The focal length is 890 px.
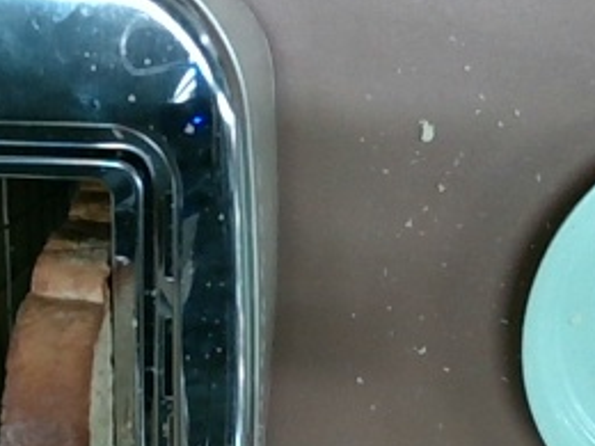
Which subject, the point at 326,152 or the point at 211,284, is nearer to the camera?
the point at 211,284

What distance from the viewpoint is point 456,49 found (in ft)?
1.235

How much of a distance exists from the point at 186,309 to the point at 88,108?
5.3 cm

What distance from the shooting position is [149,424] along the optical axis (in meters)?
0.218

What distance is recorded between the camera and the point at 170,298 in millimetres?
210

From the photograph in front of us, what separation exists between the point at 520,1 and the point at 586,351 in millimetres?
155

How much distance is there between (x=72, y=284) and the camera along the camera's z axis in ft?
0.665

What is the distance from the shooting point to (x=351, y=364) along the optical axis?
41.0cm

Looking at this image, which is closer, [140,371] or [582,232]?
[140,371]

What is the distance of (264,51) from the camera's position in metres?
0.344

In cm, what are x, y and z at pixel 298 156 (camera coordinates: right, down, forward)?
(0.0, -2.9, 38.7)

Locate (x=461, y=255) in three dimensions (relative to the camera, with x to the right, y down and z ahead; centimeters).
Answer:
(7.2, 1.4, 39.7)

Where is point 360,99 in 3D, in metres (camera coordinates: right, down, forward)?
(0.026, -0.053, 0.381)

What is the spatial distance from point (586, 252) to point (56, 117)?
26.0 centimetres

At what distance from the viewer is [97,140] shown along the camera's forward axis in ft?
0.654

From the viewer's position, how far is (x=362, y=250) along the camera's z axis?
1.301ft

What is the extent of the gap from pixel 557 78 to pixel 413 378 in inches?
5.81

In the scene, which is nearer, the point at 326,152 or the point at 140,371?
the point at 140,371

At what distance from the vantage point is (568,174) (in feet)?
1.276

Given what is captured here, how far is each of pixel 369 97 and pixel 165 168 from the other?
193 mm

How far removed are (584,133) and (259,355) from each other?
215 mm
